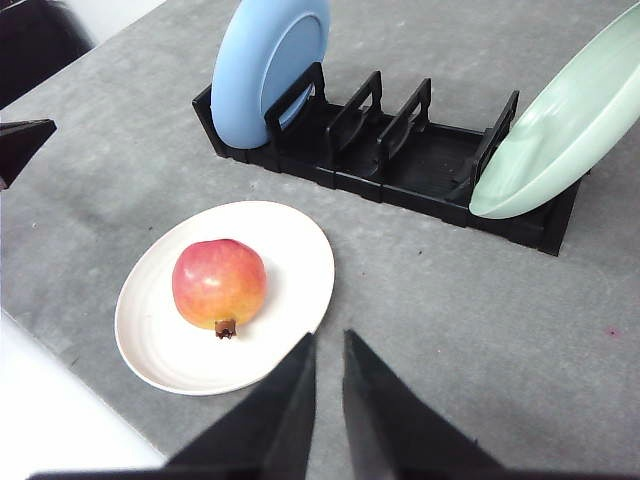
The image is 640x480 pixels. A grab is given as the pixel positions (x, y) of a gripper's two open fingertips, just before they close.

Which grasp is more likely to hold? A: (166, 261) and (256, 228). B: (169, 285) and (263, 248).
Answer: B

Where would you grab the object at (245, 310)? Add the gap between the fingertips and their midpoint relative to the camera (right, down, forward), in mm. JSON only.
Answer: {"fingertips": [[184, 322], [250, 242]], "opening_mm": 86, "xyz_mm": [-90, 34, 371]}

